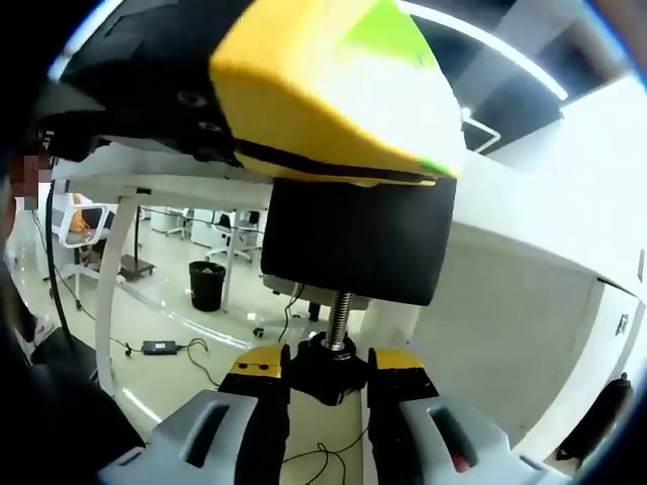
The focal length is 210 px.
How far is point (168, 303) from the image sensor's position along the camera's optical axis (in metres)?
1.082

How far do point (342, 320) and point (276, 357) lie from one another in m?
0.036

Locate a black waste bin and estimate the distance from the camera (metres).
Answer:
(207, 285), 1.186 metres

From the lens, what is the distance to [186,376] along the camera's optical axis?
0.600 meters

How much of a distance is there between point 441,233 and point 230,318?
1423 mm

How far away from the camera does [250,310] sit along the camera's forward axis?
1.390 m

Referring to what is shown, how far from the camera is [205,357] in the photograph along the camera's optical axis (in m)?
0.770

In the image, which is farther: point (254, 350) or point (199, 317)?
point (199, 317)

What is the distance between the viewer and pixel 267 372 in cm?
7.4

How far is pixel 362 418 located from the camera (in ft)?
2.039

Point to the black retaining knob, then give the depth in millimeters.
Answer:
[329, 377], 78 millimeters

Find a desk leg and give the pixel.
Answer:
(111, 263)

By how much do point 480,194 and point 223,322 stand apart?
1387 millimetres

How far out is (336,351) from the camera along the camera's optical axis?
83mm

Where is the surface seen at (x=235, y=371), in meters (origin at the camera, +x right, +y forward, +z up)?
(-0.040, 0.070, -0.053)

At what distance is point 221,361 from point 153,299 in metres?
0.776

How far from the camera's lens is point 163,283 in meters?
1.305

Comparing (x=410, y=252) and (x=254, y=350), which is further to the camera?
(x=254, y=350)

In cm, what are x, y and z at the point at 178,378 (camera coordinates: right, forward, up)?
(-63.0, 56.5, -55.4)

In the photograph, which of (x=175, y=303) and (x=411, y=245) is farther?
(x=175, y=303)
